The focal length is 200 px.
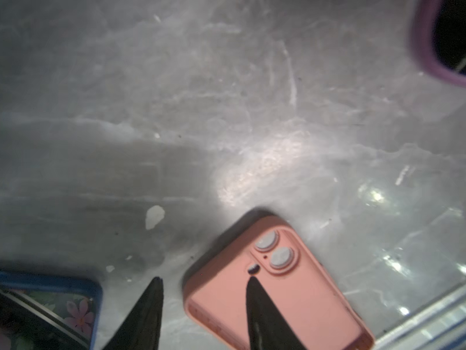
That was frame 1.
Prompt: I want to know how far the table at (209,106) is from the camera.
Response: 0.087m

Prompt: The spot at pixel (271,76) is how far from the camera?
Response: 0.092m

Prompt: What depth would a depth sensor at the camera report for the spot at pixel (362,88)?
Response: 0.108m

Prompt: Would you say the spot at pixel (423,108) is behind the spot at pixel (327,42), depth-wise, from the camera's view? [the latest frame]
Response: Yep

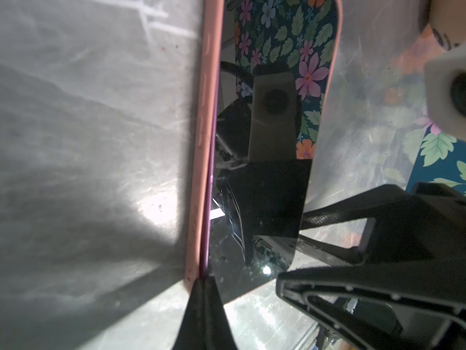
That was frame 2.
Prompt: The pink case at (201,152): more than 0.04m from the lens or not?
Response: Yep

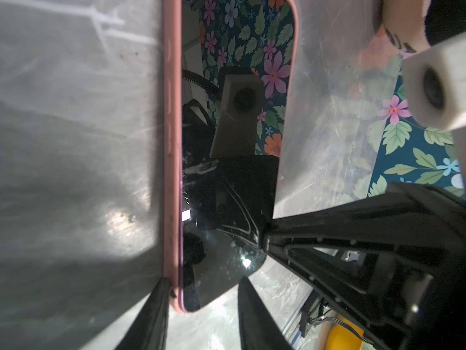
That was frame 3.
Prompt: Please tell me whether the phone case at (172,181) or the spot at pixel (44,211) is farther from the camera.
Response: The phone case at (172,181)

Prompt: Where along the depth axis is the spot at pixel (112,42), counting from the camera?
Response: 0.057m

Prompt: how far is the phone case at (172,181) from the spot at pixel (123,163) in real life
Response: 0.021m

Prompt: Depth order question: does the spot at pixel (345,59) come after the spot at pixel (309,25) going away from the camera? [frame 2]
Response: Yep

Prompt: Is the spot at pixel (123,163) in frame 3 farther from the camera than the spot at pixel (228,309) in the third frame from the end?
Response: Nope

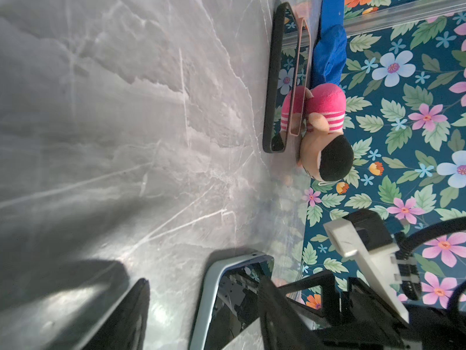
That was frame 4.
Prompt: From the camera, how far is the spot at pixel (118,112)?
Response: 0.077m

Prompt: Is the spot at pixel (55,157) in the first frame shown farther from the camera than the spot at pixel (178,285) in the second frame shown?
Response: Nope

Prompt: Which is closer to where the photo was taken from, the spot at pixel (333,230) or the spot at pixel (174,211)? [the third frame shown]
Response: The spot at pixel (174,211)

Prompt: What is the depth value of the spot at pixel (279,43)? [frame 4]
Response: 0.218m

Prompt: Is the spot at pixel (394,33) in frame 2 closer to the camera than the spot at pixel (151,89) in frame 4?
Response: Nope

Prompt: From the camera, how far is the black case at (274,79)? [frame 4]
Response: 0.224m

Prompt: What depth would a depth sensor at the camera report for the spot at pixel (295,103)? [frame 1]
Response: 0.099m

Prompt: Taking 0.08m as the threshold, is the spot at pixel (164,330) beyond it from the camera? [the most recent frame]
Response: Yep

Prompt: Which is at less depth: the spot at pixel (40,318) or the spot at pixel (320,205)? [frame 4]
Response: The spot at pixel (40,318)

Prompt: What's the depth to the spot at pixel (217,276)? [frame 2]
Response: 0.112m

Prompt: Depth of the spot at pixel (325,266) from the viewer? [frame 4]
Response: 0.745m

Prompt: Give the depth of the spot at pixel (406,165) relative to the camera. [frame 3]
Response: 0.551m

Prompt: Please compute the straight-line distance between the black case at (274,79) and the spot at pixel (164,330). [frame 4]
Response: 0.236m

